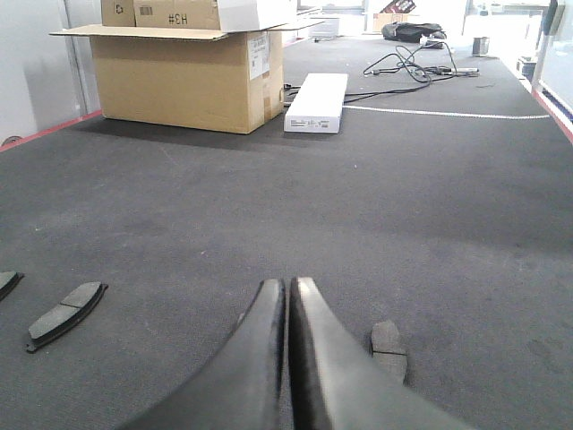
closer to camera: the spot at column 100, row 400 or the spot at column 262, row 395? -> The spot at column 262, row 395 is nearer the lens.
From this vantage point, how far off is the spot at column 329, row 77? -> Maybe 1.519 meters.
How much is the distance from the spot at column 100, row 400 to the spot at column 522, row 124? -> Somewhere around 1.166 meters.
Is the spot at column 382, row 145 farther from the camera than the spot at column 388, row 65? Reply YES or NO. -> NO
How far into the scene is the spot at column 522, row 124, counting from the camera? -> That's 1.177 meters.
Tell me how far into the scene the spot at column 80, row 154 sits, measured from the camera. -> Looks like 1.011 meters.
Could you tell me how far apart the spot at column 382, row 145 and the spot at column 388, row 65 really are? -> Approximately 1.131 meters.
